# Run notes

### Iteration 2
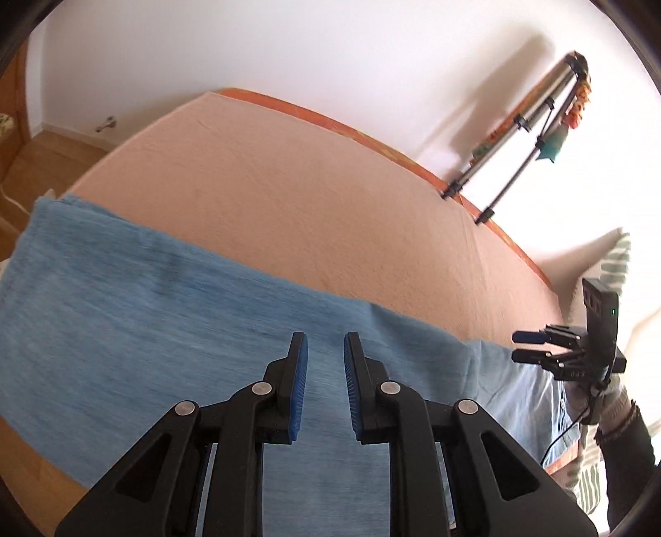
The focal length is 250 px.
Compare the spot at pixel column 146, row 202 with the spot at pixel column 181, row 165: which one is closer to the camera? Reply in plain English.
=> It looks like the spot at pixel column 146, row 202 is nearer.
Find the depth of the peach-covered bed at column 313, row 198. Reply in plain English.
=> 0.301 m from the camera.
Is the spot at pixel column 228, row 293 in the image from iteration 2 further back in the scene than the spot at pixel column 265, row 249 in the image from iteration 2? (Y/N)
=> N
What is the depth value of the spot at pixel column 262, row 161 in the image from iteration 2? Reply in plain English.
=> Depth: 0.308 m.

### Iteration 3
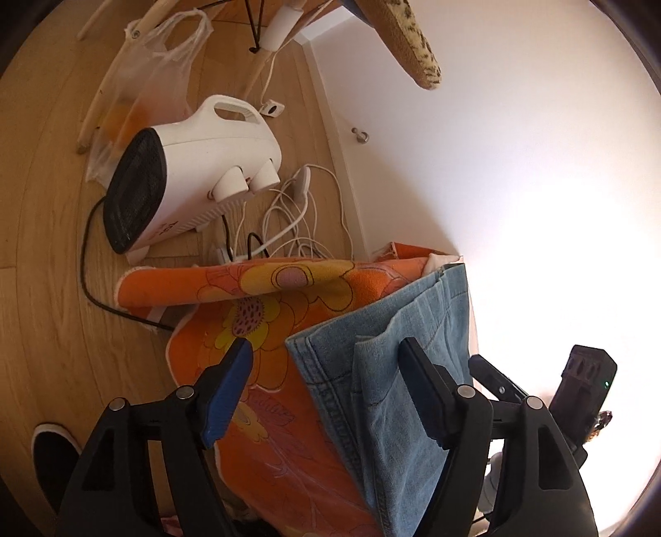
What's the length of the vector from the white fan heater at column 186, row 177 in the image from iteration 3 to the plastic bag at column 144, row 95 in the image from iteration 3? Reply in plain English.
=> Just about 0.171 m.
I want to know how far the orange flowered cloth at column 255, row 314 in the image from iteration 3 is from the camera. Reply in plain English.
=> Its depth is about 0.216 m.
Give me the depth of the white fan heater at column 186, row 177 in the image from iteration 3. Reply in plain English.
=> Looks like 0.177 m.
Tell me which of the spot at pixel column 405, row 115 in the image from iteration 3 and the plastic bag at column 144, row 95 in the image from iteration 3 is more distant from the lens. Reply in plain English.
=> The spot at pixel column 405, row 115 in the image from iteration 3 lies farther out.
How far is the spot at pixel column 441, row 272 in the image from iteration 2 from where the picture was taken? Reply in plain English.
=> Its depth is about 0.325 m.
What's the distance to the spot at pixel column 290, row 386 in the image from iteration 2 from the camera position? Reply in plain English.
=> About 0.077 m.
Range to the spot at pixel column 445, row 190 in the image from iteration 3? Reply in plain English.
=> Roughly 0.676 m from the viewpoint.
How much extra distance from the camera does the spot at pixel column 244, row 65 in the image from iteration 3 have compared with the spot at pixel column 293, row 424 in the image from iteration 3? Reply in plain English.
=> I'd say 0.433 m.
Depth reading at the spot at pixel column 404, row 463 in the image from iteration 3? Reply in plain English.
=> About 0.104 m.
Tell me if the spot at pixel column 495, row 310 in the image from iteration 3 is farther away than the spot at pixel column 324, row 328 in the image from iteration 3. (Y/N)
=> Y
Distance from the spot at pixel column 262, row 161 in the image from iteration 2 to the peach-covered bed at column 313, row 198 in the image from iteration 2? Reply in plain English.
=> The distance is about 0.090 m.
